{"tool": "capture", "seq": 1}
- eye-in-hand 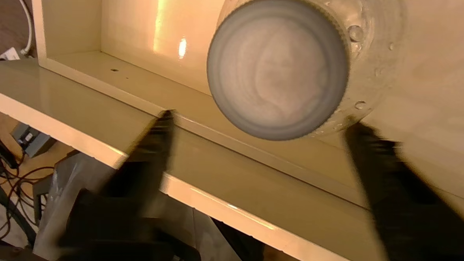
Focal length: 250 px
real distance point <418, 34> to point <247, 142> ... 155 millimeters
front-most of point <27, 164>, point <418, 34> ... point <418, 34>
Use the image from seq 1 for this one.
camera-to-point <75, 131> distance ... 190 millimeters
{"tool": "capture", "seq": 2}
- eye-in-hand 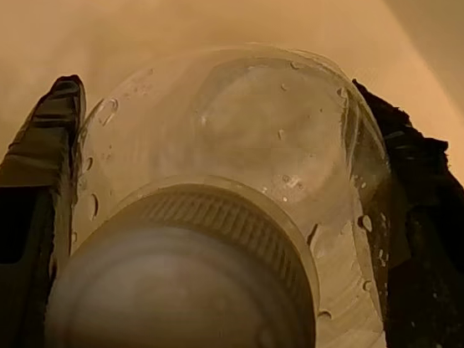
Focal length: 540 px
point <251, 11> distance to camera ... 233 millimeters
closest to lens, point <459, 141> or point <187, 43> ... point <187, 43>
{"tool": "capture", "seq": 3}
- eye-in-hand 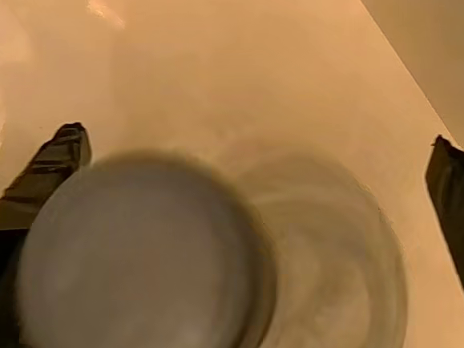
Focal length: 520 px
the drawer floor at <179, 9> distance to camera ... 203 millimeters
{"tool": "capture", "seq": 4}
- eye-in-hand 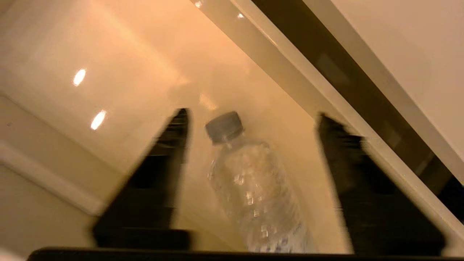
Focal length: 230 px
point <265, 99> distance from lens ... 249 millimeters
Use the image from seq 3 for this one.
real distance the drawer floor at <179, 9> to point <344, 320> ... 176 millimeters
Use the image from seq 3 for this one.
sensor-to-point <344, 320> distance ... 272 millimeters
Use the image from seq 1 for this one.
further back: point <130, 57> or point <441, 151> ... point <130, 57>
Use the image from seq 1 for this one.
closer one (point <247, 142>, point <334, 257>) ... point <334, 257>
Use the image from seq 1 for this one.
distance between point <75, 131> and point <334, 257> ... 197 millimeters
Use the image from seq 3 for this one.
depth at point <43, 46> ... 194 millimeters
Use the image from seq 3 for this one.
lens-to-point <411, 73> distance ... 235 millimeters
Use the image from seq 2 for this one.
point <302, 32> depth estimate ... 246 millimeters
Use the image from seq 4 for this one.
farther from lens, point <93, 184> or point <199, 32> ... point <199, 32>
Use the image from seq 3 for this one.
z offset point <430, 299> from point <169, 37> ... 82 millimeters
